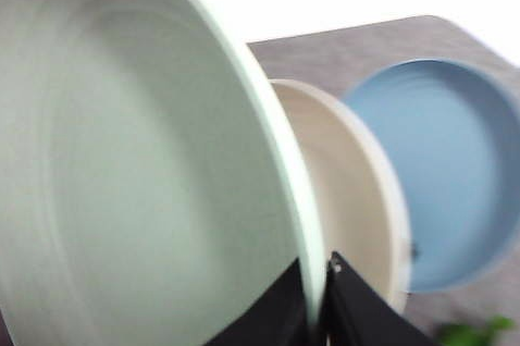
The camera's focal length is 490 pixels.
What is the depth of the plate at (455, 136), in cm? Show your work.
Real size ≈ 18.4 cm
Edge pixels: (418, 60), (490, 267)
Apparent size = √((490 − 418)² + (267 − 60)²) = 219 px
Distance from the camera = focal length × real size / apparent size = 490 × 18.4 / 219 = 41.2 cm
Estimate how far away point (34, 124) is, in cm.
20.2
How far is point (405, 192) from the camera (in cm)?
45.0
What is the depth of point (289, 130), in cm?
10.2
